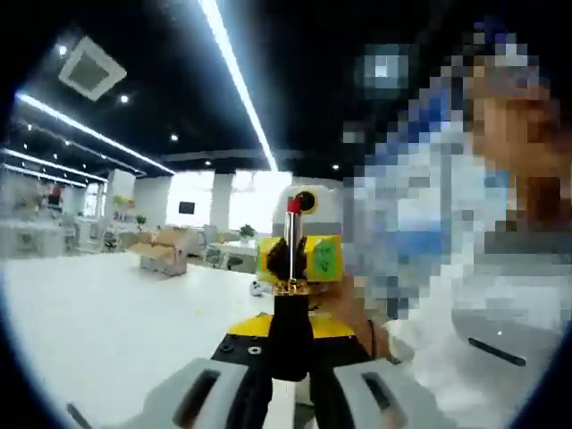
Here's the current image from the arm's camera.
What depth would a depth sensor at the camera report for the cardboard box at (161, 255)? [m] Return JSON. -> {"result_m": 0.66}
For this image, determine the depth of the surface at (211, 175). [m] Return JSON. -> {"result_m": 5.76}
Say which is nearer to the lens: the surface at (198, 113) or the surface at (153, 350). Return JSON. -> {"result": "surface at (153, 350)"}
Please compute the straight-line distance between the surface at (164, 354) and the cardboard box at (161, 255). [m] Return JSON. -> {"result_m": 0.54}
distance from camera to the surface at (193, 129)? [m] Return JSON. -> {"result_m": 3.43}
